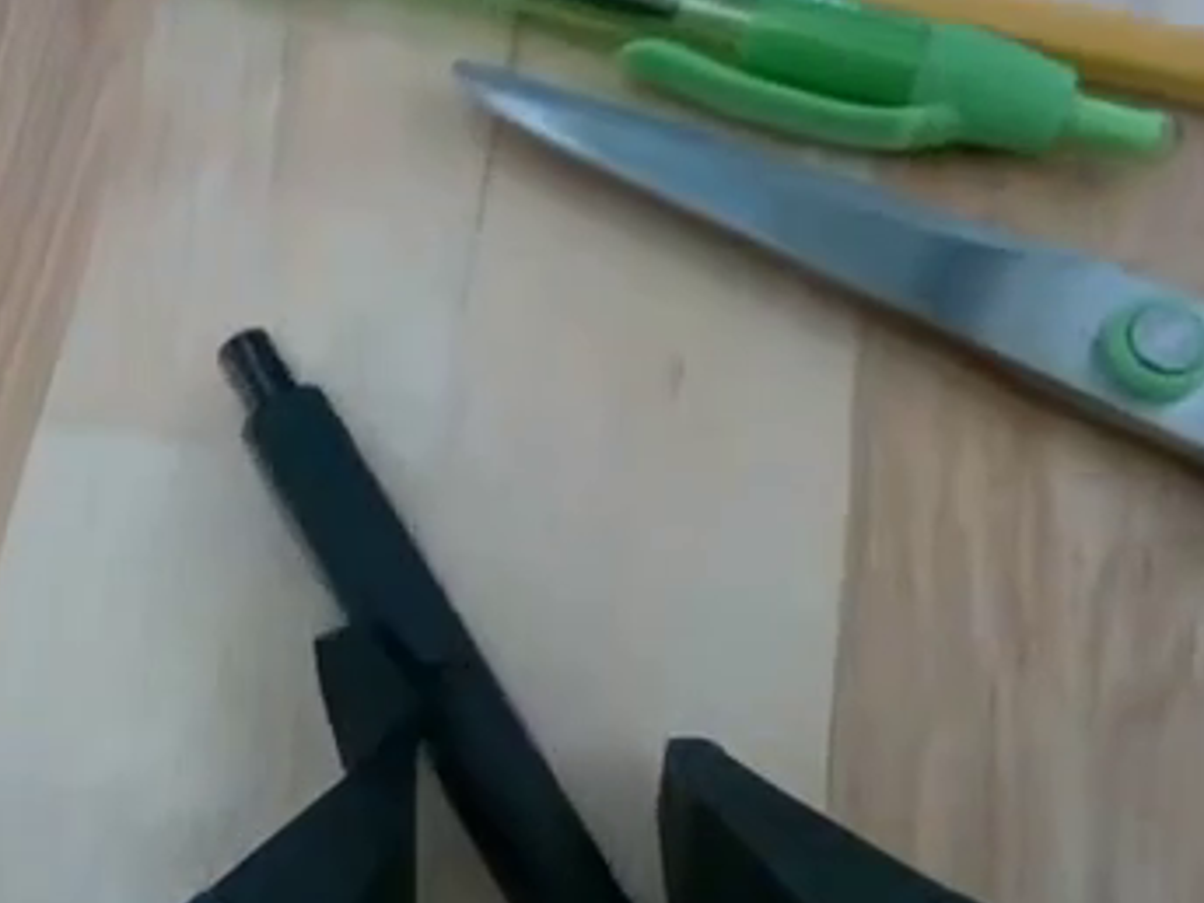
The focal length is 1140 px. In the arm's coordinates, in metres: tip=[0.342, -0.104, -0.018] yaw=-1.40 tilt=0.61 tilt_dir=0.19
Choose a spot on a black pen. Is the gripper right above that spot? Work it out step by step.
Black pen: at (425, 684)
Going straight down, the gripper lands at: (554, 808)
Error right in the image ≈ -0.012 m
Error up in the image ≈ 0.010 m
Image right, in the arm's axes = (cos(yaw), sin(yaw)) = (cos(-1.40), sin(-1.40)) = (0.170, -0.985)
Image up, in the arm's axes = (-sin(yaw), cos(yaw)) = (0.985, 0.170)
Move = error right · image right + error up · image up = -0.012 · (0.170, -0.985) + 0.010 · (0.985, 0.170) = (0.008, 0.014) m
Target = tip + move = (0.342, -0.104) + (0.008, 0.014) = (0.350, -0.090) m
Distance to move = √(0.008² + 0.014²) = 0.016 m
Lined up (within 0.02 m)? 0.016 < 0.02, so yes
